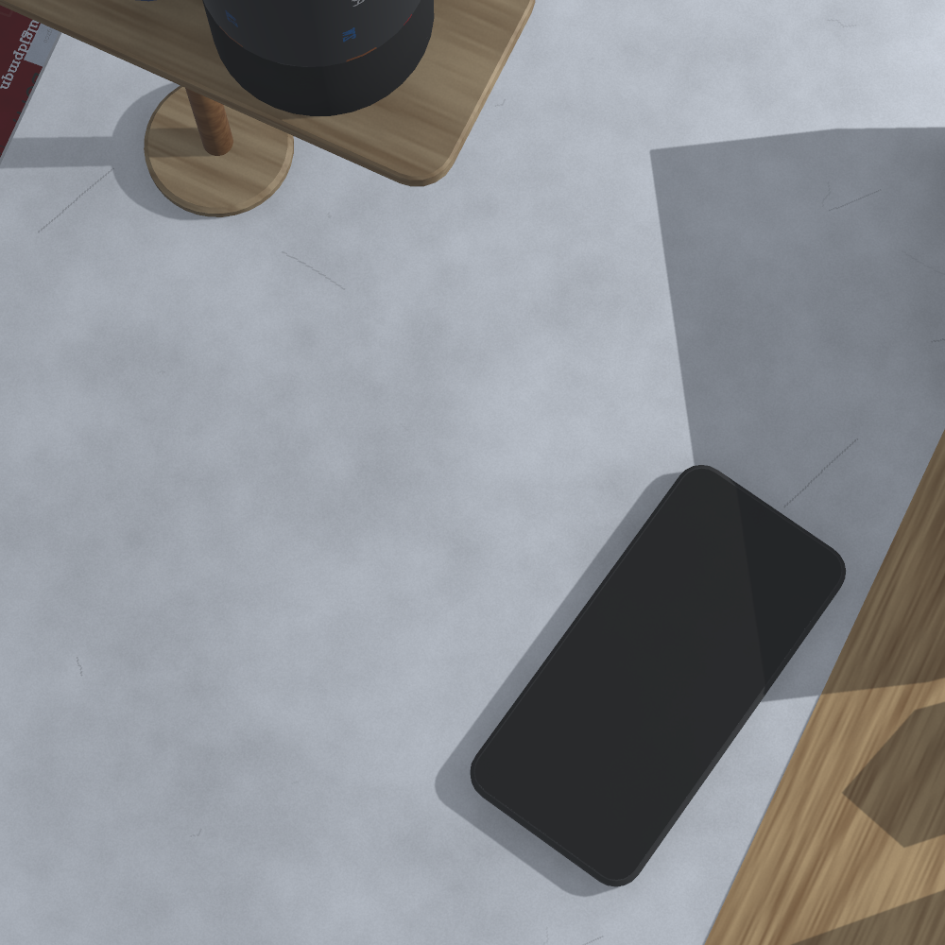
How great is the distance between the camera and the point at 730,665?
992mm

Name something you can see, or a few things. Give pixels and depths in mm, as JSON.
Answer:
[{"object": "phone", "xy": [657, 675], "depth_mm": 991}]

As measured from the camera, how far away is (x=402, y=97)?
85.7 centimetres

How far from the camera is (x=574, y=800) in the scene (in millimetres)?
979

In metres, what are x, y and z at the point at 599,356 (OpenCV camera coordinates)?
(0.051, -0.047, 1.034)

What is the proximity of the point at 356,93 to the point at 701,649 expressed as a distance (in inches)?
10.89

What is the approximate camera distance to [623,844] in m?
0.974

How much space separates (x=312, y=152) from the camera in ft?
3.477

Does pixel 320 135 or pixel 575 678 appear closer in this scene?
pixel 320 135

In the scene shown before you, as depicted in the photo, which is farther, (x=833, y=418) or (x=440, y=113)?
(x=833, y=418)

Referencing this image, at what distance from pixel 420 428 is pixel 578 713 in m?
0.133

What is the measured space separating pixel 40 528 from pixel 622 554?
23.2 cm

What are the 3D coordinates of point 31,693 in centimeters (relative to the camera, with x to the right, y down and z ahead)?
(-17.3, 8.7, 100.2)

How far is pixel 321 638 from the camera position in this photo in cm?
100.6

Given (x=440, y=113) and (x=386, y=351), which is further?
(x=386, y=351)

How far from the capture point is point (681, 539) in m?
1.005

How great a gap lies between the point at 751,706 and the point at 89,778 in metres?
0.258

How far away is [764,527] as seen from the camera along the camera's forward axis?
100.6 centimetres
